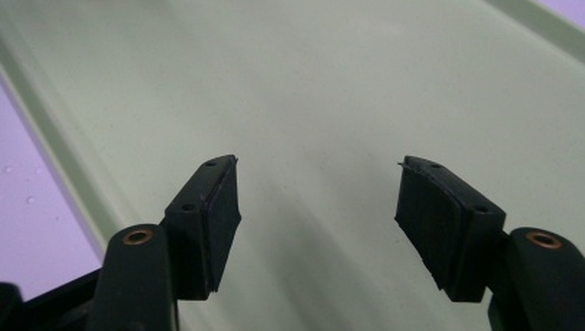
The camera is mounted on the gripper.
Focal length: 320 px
<question>If I'm looking through this camera, how far away is the spot at pixel (477, 308)? (in cm) Tell me briefly.</question>
<answer>Roughly 13.3 cm from the viewpoint.</answer>
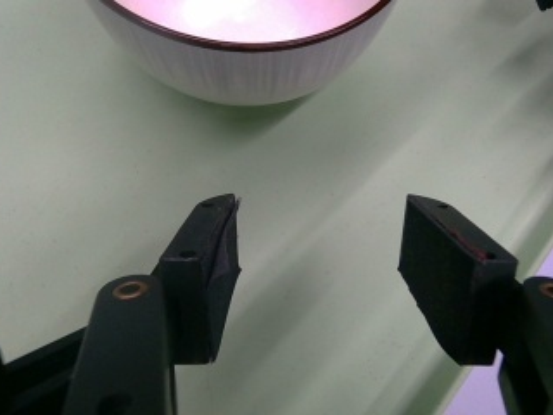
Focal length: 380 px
<question>If I'm looking through this camera, how far away is the spot at pixel (514, 172)? (in cm) Tell me briefly.</question>
<answer>Roughly 24.6 cm from the viewpoint.</answer>
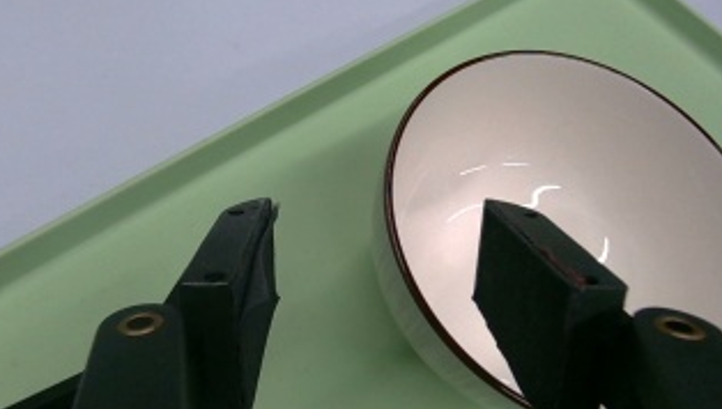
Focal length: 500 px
<question>If I'm looking through this camera, how far away is the spot at pixel (513, 230)? (in cm) Tell me briefly.</question>
<answer>Roughly 9.6 cm from the viewpoint.</answer>
